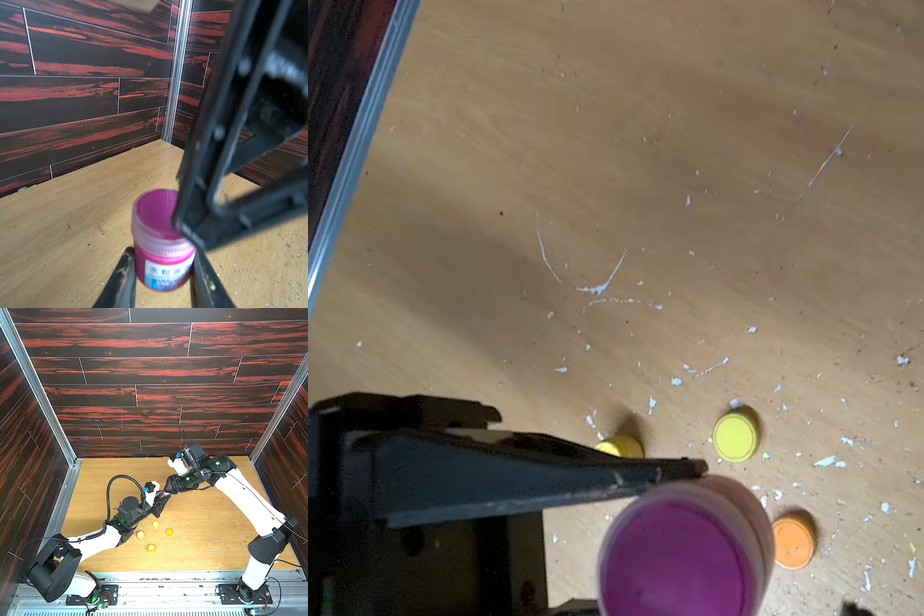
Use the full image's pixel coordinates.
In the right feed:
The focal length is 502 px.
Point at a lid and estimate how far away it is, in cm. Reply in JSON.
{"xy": [677, 583], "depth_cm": 9.4}
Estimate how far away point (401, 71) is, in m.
0.506
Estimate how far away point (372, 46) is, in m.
0.580
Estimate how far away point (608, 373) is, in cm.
40.8
